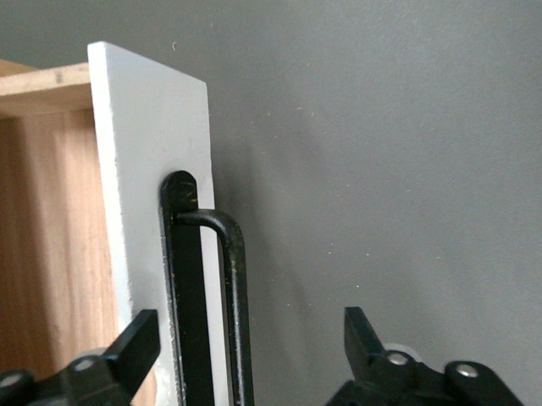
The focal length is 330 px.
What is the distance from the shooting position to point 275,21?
294 millimetres

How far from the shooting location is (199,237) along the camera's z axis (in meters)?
0.186

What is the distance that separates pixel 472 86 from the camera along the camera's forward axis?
0.827 ft

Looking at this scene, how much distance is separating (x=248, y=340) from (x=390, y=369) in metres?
0.086

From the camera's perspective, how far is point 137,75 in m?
0.147

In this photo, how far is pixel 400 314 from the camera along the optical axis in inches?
11.55

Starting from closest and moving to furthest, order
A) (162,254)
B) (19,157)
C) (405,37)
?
(162,254)
(19,157)
(405,37)

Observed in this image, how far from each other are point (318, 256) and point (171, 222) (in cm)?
17.9

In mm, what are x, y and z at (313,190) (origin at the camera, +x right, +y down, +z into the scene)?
(37, -15, 304)

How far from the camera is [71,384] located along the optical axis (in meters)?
0.096

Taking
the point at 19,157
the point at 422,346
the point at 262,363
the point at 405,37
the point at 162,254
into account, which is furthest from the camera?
the point at 262,363

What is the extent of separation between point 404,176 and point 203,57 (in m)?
0.221

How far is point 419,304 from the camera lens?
0.941 feet

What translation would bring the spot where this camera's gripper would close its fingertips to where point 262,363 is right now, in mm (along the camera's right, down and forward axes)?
(-1, 104, 181)

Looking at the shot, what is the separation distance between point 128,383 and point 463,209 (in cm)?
26.2

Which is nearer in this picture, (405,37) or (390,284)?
(405,37)

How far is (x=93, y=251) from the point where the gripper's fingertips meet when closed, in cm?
14.0

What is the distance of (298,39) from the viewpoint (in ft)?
0.951

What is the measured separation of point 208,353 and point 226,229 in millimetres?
84

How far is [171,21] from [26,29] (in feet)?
0.666

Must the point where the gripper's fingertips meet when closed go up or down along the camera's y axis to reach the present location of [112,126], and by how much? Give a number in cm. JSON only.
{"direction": "up", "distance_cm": 9.5}

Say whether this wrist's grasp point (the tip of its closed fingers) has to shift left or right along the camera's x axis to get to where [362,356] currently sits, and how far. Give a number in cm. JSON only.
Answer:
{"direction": "right", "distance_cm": 4.3}

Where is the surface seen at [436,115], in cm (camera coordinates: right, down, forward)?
(13.1, -7.4, 26.3)

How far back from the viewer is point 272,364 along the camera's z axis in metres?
0.342

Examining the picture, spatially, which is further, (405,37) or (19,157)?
(405,37)

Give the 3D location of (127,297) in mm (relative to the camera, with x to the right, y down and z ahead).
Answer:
(-63, 39, 141)

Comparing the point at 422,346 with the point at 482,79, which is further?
the point at 422,346
